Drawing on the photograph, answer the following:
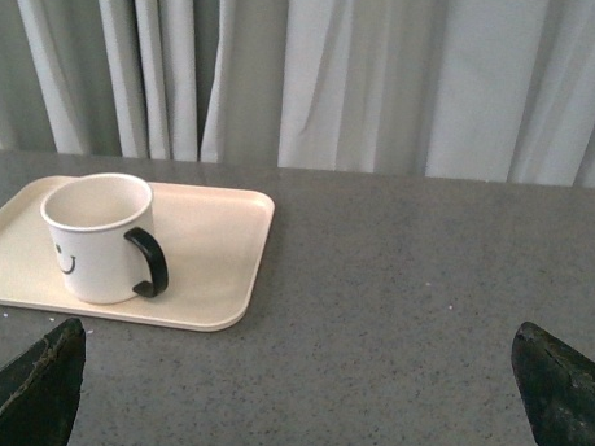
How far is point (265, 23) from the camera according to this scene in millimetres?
609

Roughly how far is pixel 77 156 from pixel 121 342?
401 millimetres

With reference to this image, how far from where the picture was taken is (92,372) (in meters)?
0.389

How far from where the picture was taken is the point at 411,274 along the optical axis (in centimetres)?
51.4

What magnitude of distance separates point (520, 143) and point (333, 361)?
393 millimetres

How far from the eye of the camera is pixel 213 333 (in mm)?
433

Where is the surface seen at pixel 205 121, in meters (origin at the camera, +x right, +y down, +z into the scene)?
(-0.124, -0.136, 0.682)

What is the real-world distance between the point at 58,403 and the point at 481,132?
625mm

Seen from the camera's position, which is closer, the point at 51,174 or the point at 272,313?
the point at 272,313

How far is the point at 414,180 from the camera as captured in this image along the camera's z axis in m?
0.691

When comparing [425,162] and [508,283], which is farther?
[425,162]

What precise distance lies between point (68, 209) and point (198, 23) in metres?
0.286

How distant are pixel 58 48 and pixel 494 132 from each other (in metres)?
0.554

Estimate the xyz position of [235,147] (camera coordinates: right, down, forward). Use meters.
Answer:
(-0.086, -0.104, 0.704)

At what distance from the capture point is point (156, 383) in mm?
384

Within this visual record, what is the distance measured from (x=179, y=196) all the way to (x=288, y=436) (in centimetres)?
35.6

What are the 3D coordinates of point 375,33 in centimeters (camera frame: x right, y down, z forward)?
(8.7, -21.6, 59.3)

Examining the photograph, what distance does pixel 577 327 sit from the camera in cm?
46.0

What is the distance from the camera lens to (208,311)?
1.486ft

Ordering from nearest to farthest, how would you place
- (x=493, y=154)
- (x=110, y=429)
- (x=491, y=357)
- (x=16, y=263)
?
(x=110, y=429)
(x=491, y=357)
(x=16, y=263)
(x=493, y=154)

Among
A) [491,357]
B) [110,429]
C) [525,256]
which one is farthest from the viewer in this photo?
[525,256]

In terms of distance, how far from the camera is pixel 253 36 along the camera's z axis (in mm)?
617

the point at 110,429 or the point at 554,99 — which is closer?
the point at 110,429
